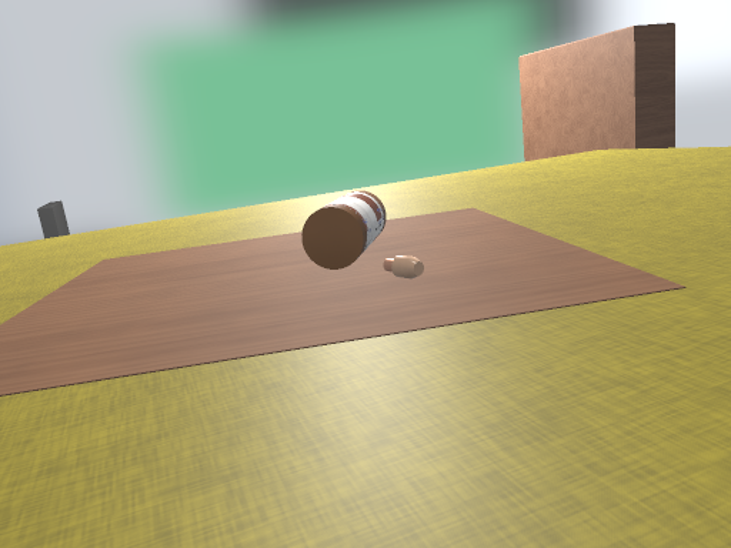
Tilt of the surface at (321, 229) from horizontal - 90°
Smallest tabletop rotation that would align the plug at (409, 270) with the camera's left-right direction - 49°
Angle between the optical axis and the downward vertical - 76°
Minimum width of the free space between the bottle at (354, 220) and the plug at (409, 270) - 0.038 meters
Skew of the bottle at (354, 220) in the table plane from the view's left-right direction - 78°
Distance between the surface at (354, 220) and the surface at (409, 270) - 0.079 meters
